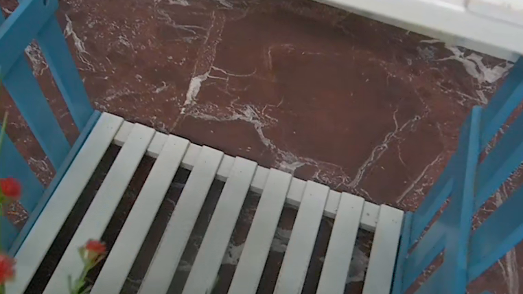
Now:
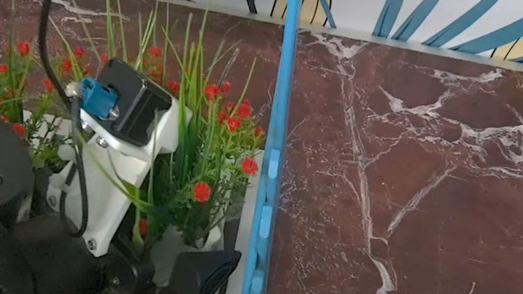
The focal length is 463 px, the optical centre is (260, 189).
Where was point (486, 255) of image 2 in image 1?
out of view
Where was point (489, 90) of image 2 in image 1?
out of view
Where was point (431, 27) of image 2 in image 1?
out of view
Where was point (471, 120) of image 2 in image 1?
out of view
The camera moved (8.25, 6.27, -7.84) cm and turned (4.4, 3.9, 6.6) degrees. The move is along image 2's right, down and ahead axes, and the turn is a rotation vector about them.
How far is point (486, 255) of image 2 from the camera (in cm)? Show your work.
In image 1: out of view, so can't triangulate
Depth ≈ 44.0 cm
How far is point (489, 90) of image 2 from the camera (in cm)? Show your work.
In image 1: out of view, so can't triangulate
Depth ≈ 56.0 cm
